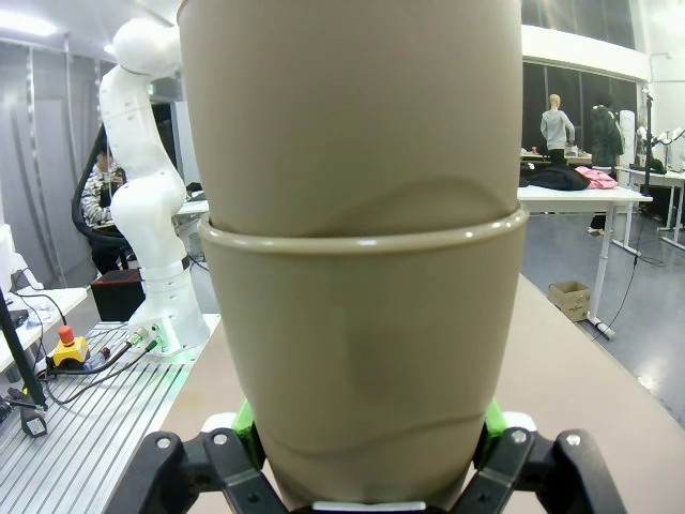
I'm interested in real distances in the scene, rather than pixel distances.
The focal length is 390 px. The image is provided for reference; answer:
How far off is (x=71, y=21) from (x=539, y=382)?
4644 mm

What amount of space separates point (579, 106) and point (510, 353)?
7058mm

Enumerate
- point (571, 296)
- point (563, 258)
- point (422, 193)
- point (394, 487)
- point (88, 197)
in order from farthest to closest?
point (563, 258)
point (88, 197)
point (571, 296)
point (394, 487)
point (422, 193)

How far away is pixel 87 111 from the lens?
3552mm

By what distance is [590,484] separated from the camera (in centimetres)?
6.5

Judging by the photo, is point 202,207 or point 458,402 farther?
point 202,207

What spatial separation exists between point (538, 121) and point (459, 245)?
7.26 m

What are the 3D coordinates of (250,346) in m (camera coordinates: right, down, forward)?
(-0.019, 0.015, 0.078)

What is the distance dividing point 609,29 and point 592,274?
463.3 centimetres

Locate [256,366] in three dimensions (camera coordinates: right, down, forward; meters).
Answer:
(-0.019, 0.020, 0.080)

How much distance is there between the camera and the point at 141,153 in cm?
70.8

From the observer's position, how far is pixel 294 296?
67 millimetres

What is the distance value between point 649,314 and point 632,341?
0.51 meters

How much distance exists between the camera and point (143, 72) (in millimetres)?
637

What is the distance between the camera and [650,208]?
14.074ft

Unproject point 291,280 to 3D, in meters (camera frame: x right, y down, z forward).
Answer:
(-0.009, 0.001, 0.066)

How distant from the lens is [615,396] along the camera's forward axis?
0.38m

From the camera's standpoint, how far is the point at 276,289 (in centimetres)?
6.8

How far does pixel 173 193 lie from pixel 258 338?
0.82 metres

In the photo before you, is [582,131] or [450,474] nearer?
[450,474]

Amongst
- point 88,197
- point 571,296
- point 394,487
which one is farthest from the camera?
point 88,197

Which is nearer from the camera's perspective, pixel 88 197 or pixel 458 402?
pixel 458 402

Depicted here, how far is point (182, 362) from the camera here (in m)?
0.80
